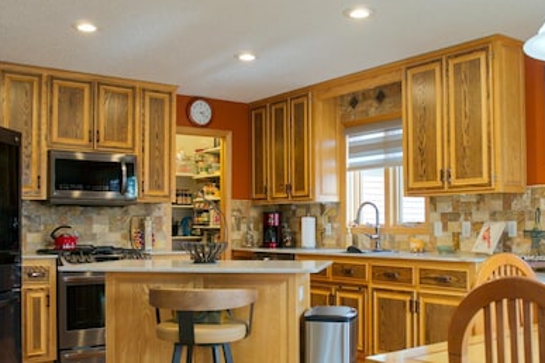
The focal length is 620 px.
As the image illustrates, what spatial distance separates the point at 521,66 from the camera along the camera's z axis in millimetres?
4380

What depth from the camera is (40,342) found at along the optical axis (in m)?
4.68

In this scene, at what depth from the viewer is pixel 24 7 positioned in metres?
3.84

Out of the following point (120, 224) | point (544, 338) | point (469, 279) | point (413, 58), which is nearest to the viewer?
point (544, 338)

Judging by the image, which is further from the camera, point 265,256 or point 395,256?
point 265,256

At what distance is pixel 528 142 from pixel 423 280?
1228 mm

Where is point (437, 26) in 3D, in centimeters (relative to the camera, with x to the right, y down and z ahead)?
(107, -100, 407)

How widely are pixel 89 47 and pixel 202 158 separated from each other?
3099mm

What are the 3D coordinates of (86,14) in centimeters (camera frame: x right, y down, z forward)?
(-115, -102, 396)

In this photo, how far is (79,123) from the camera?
533 centimetres

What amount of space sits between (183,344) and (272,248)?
3284mm

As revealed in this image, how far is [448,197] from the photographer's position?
491 cm

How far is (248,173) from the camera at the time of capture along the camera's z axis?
6.53 metres

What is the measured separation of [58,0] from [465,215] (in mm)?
3202

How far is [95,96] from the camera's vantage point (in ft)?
17.7

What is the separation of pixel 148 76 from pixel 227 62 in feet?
2.72

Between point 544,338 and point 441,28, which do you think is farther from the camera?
point 441,28

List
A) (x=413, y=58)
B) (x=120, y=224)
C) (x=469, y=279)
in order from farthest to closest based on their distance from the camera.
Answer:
(x=120, y=224) → (x=413, y=58) → (x=469, y=279)

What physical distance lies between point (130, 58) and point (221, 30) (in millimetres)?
1019

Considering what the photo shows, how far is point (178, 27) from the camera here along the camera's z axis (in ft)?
13.7

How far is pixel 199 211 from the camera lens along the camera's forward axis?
755cm

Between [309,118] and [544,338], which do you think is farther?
[309,118]

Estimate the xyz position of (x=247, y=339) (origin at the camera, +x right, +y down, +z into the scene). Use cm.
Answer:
(-13, 84, 323)
